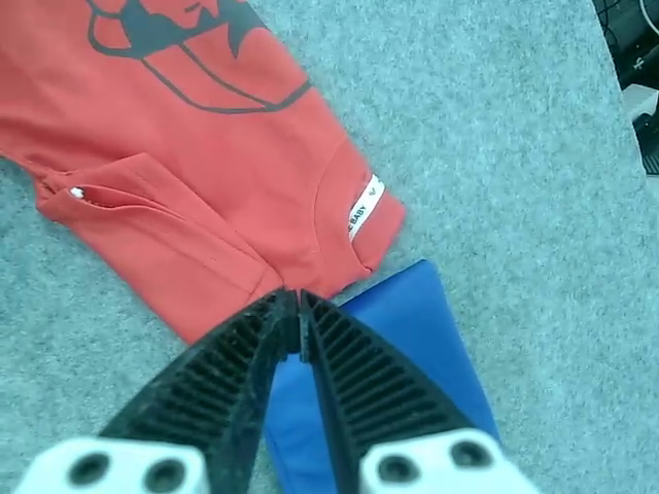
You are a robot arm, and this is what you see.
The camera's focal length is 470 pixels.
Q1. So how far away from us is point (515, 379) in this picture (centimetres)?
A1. About 35.9 cm from the camera.

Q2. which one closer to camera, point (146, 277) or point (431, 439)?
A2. Point (431, 439) is closest.

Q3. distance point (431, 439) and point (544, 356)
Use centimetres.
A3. It comes to 32.9 cm.

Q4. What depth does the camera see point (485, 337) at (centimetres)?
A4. Estimated at 34.3 cm.

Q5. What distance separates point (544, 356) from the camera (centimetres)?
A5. Somewhere near 36.6 cm.

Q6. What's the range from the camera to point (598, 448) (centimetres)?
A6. Estimated at 40.2 cm.

